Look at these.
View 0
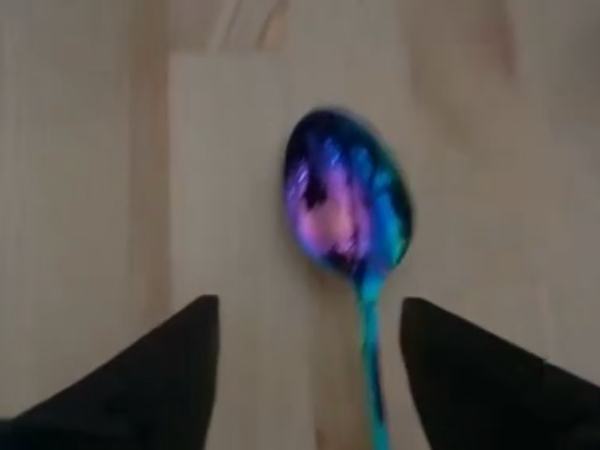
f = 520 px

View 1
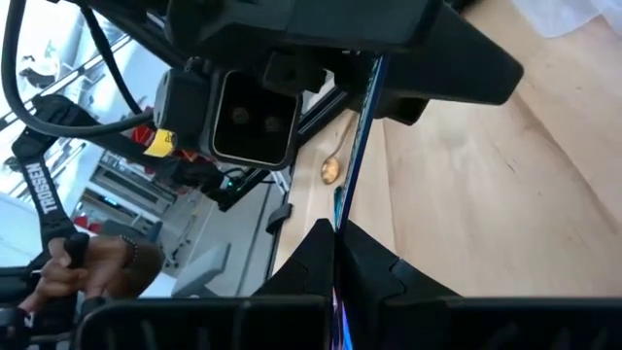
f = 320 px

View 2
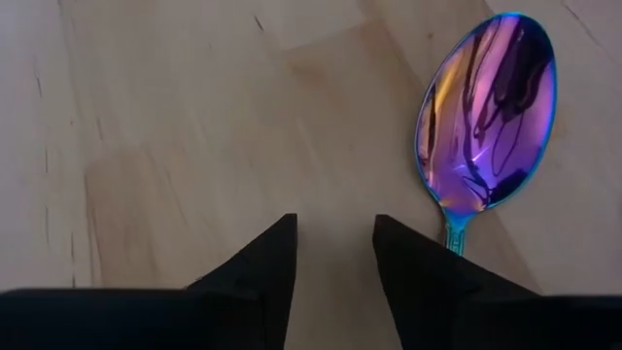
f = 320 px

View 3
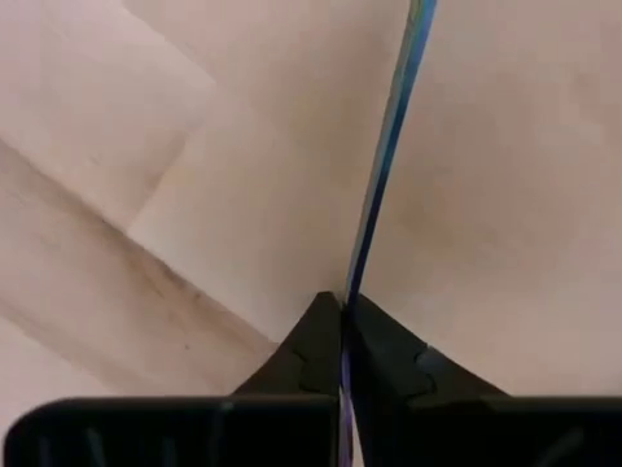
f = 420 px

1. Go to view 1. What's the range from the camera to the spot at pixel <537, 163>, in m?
Close to 0.212 m.
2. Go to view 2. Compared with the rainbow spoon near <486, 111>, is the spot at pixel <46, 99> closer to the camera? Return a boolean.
false
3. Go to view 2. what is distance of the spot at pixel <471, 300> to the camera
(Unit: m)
0.056 m from the camera.
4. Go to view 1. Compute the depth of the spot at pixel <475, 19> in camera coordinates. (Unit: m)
It's 0.369 m away.
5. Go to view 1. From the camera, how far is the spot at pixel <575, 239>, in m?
Roughly 0.171 m from the viewpoint.
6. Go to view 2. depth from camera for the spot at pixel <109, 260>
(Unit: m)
0.102 m from the camera.
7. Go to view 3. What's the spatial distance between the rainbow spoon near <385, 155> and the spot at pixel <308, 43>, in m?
They're about 0.030 m apart.
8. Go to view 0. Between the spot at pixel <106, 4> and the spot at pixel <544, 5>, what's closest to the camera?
Closer: the spot at pixel <106, 4>
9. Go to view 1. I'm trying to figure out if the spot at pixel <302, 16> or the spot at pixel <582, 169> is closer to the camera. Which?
The spot at pixel <302, 16>.
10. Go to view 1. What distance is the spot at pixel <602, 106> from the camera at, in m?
It's about 0.200 m away.
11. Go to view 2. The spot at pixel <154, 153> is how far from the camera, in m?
Estimated at 0.113 m.
